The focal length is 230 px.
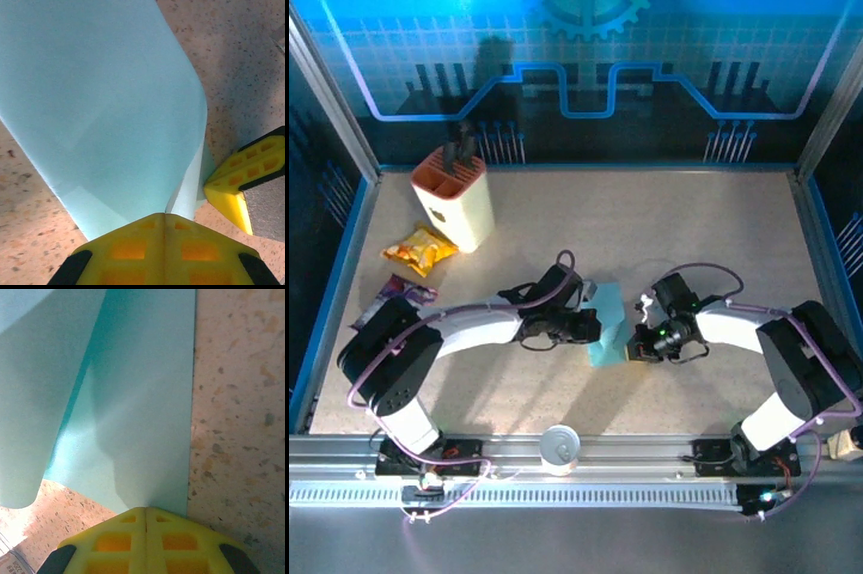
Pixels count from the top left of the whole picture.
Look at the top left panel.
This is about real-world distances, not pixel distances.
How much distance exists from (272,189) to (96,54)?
11.5 centimetres

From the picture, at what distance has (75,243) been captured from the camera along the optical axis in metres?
0.123

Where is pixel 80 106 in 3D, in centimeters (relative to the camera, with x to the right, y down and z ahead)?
(-3.0, -1.7, 11.6)

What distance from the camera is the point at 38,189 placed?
111 mm

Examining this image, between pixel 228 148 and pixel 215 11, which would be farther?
pixel 228 148

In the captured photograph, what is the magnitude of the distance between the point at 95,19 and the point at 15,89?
5.0cm

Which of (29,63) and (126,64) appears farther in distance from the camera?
(126,64)

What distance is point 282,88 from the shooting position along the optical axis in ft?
0.675

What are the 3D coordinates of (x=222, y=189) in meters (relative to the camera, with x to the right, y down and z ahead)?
(0.051, 0.030, 0.144)

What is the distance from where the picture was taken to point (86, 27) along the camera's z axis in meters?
0.113

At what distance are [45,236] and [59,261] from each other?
0.055ft

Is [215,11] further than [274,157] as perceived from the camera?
Yes

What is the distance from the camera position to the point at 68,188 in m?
0.118

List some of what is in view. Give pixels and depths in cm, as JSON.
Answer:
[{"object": "sheet", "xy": [101, 99], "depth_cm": 12.1}, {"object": "worktop", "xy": [251, 70], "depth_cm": 18.0}]

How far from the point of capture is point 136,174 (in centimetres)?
13.7

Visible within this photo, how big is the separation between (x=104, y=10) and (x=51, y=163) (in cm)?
7.8

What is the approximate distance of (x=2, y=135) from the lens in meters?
0.102

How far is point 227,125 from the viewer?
17.2cm
